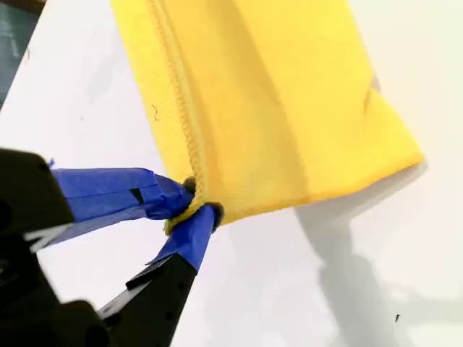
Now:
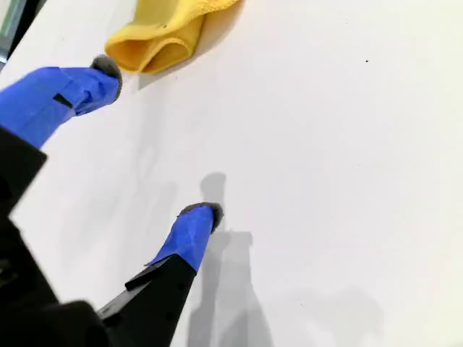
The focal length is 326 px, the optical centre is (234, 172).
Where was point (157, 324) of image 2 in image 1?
on the gripper
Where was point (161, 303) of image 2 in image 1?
on the gripper
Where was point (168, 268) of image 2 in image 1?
on the gripper
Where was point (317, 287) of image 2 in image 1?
out of view
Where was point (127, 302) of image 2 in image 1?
on the gripper
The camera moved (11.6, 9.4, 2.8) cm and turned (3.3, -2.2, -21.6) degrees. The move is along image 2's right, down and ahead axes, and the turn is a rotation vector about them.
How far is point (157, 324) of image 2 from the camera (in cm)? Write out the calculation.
In image 1: it moves with the camera, so can't triangulate
Depth: about 8.5 cm
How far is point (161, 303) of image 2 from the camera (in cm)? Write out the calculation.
In image 1: it moves with the camera, so can't triangulate
Depth: about 8.9 cm
